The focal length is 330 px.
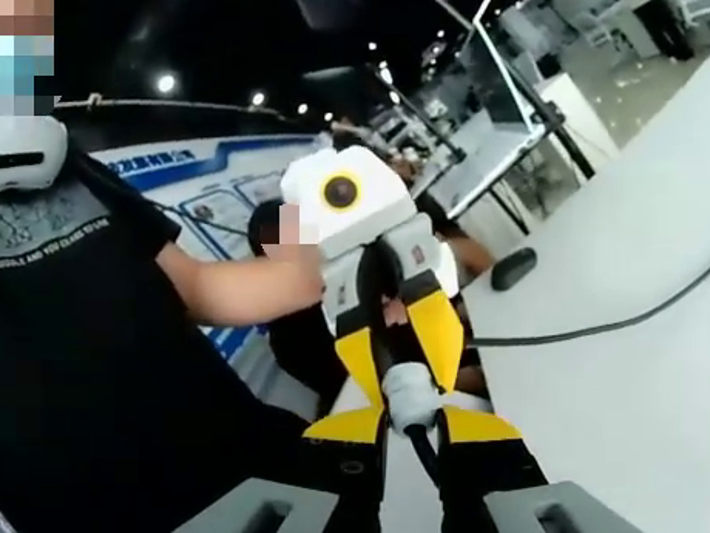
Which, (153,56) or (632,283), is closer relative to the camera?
(632,283)

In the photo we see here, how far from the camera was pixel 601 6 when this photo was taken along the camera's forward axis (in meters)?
2.343

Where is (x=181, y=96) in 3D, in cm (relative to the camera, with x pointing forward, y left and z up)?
(237.2, 163.8, 148.3)

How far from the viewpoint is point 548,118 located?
564mm

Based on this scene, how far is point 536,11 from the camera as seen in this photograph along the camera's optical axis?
3.270m

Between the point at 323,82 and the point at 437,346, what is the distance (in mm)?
1497

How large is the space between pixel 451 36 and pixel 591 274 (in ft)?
17.691

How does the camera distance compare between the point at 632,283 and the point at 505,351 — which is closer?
the point at 632,283

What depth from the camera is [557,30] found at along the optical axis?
321.2cm

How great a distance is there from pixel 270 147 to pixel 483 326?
320.2 cm

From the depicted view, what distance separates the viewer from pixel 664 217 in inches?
11.41

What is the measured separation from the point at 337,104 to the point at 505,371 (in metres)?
1.450

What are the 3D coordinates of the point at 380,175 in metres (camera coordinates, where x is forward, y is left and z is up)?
(0.203, -0.016, 0.058)

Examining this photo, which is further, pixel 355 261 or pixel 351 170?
pixel 355 261

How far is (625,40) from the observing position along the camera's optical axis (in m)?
2.115

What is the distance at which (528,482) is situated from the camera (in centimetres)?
5.5

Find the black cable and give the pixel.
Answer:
(428, 450)

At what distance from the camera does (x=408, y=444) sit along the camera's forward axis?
0.328m
